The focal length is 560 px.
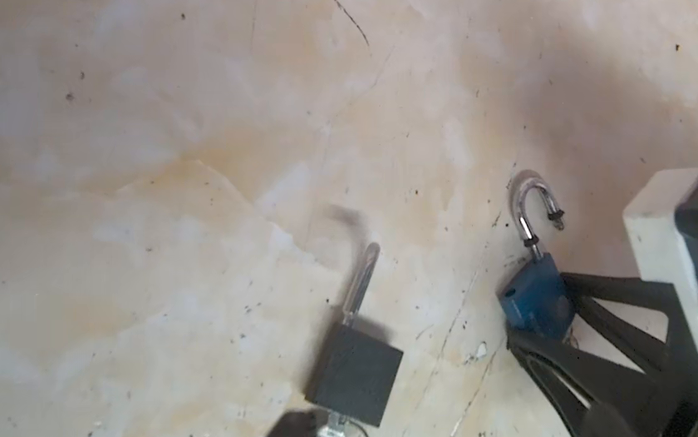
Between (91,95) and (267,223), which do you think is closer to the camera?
(91,95)

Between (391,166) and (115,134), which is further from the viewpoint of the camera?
(391,166)

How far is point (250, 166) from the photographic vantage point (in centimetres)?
22.5

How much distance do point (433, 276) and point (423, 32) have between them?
0.358 ft

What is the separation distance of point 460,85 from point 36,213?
17.9 cm

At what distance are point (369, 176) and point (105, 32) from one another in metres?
0.111

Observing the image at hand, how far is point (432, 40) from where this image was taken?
0.265m

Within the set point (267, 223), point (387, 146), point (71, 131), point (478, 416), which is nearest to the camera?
point (71, 131)

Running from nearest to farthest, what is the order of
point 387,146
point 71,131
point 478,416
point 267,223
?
1. point 71,131
2. point 267,223
3. point 387,146
4. point 478,416

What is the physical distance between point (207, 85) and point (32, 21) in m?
0.056

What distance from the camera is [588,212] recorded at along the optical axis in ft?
1.033

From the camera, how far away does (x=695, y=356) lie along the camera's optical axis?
211 millimetres

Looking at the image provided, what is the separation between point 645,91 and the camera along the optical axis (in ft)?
1.130

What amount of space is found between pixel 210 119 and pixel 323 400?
107 millimetres

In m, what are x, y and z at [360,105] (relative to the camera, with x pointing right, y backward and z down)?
(0.006, -0.247, -0.047)

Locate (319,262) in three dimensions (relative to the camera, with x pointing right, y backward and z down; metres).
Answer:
(-0.010, -0.238, 0.015)

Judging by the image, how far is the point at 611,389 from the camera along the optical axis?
221 mm

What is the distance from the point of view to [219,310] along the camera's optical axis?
0.725 feet

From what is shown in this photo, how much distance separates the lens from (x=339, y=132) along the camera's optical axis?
24.2cm

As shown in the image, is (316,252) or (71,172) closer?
(71,172)

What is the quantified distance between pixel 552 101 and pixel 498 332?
12.3 cm

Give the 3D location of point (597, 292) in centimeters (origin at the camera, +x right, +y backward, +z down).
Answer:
(12.4, -27.0, 3.4)

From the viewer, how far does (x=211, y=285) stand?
0.722 ft
